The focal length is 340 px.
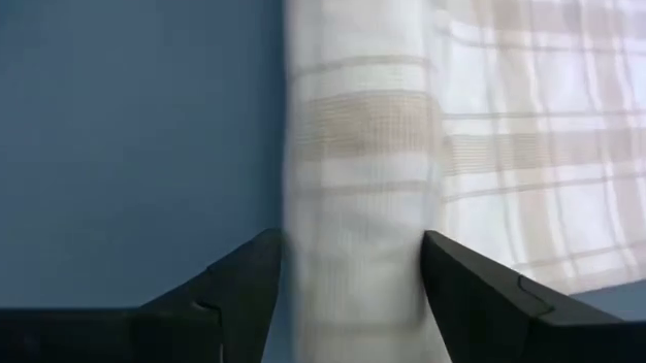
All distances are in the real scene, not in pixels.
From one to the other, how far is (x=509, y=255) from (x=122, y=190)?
171mm

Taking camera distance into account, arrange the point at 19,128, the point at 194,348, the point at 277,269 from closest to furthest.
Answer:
the point at 194,348 → the point at 277,269 → the point at 19,128

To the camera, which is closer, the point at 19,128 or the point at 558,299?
the point at 558,299

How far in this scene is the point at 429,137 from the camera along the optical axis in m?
0.112

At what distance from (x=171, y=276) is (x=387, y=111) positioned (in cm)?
10.3

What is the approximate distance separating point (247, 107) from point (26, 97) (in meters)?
0.081

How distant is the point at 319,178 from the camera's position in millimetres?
107

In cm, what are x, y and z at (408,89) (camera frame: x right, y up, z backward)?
(2.8, 3.0, -10.9)

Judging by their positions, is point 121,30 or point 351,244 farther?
point 121,30

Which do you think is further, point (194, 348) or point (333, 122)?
point (333, 122)

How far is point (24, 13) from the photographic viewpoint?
12.7cm

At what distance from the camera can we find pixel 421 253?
105mm

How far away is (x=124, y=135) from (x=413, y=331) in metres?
0.127

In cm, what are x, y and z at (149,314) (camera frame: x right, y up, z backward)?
(-1.9, -1.5, -3.7)

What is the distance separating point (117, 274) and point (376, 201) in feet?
0.333

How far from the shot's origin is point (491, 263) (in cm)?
8.1

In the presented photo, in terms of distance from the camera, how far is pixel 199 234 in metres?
0.136

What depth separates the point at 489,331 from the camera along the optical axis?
0.228 ft

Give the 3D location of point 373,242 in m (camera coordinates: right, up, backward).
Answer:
(0.015, -0.019, -0.102)

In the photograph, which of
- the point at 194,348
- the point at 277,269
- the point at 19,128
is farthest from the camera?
the point at 19,128

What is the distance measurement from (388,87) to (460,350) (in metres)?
0.077

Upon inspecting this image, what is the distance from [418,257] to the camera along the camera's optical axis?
0.105 m

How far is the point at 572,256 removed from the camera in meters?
0.169
